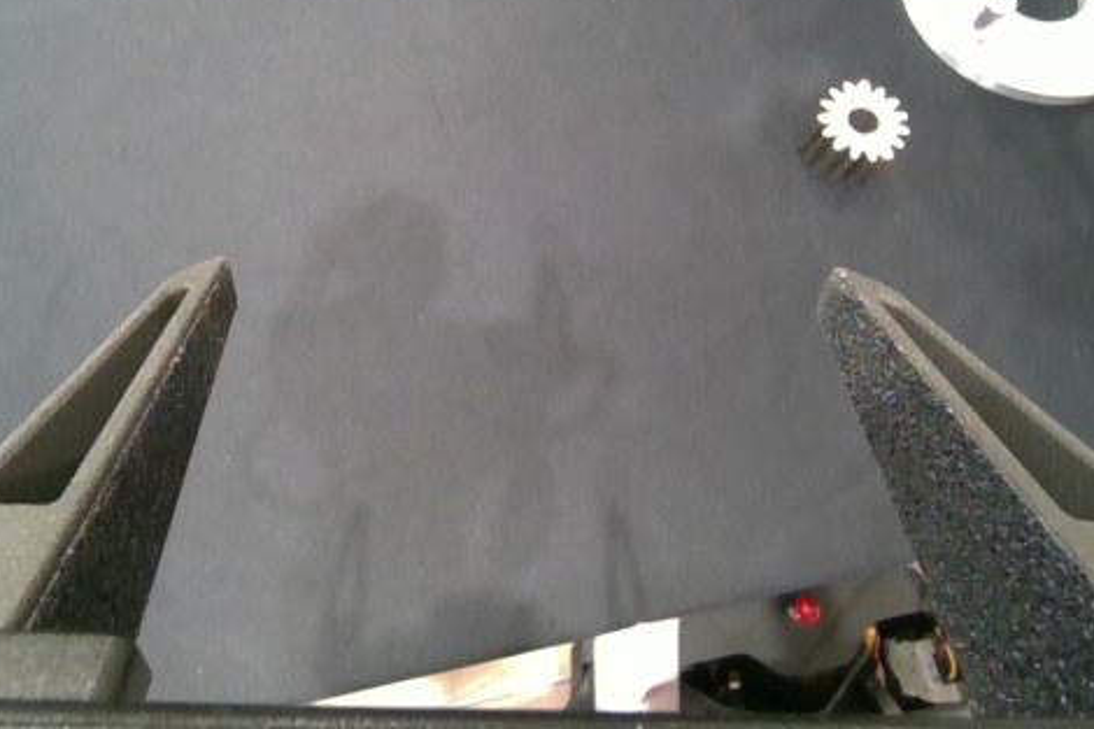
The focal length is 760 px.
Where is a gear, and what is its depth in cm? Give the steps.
Location: (855, 138)
Edges: (835, 178), (880, 86)
Apparent size = sqrt((880 - 835)^2 + (178 - 86)^2) = 102 px
Physical size ≈ 4.7 cm
Depth = focal length * physical size / apparent size = 760 * 4.7 / 102 = 35.0 cm
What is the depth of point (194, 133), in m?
0.38
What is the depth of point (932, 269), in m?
0.36
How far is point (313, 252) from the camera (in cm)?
35.9
